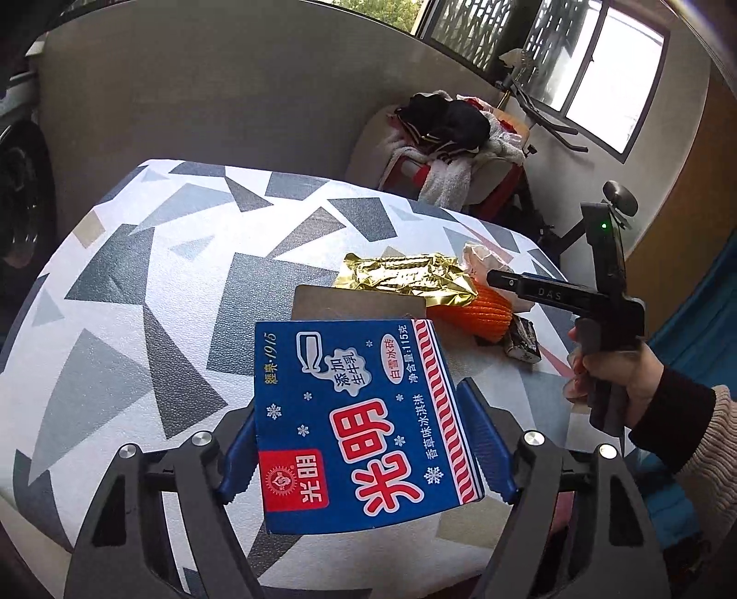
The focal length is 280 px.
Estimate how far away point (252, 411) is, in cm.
9.2
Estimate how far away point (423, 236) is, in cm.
44.1
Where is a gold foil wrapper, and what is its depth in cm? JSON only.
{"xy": [436, 277], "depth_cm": 25.8}
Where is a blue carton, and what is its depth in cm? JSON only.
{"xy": [362, 439], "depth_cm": 8.9}
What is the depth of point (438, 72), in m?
1.015
